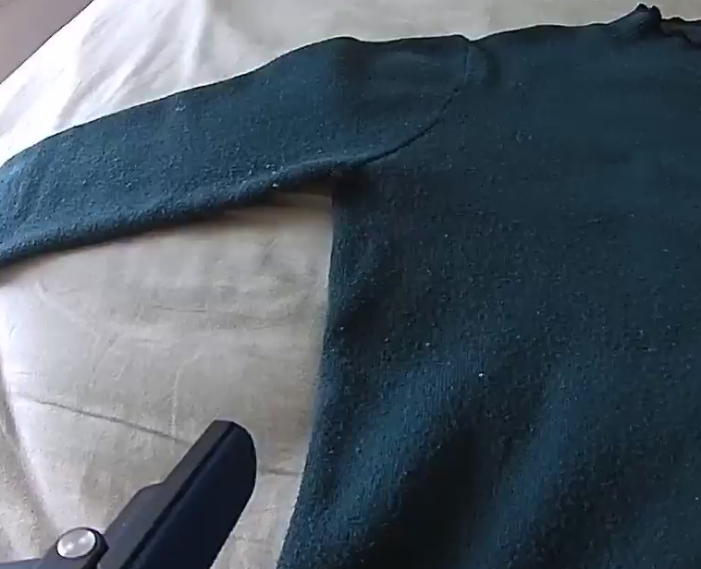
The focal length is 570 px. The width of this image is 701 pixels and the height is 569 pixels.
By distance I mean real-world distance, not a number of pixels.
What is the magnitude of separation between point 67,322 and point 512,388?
0.21 meters

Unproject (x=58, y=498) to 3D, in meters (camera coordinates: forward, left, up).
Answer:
(0.200, 0.125, -0.086)

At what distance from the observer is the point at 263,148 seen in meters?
0.30

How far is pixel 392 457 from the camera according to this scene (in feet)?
0.60

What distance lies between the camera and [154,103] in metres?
0.35

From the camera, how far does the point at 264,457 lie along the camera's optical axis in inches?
7.86

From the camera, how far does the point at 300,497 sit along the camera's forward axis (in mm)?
181

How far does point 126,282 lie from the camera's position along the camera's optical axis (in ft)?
0.86

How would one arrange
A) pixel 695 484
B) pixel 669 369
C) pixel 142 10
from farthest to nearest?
pixel 142 10 > pixel 669 369 > pixel 695 484

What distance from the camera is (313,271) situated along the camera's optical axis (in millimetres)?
248

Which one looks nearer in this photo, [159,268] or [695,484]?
[695,484]

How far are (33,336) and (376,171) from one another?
0.19 meters

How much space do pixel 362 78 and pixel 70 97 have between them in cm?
24.9

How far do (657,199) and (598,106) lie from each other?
80mm

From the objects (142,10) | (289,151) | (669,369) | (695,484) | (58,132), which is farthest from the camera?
(142,10)

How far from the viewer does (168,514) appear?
0.08m

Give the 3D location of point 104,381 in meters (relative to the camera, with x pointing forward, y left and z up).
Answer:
(0.230, 0.109, -0.042)

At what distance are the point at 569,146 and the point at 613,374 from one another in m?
0.12

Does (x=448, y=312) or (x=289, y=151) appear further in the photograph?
(x=289, y=151)

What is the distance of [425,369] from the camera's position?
8.21 inches

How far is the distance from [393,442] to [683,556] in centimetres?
10.3

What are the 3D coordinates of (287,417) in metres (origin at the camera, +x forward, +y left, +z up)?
(0.208, 0.025, -0.049)
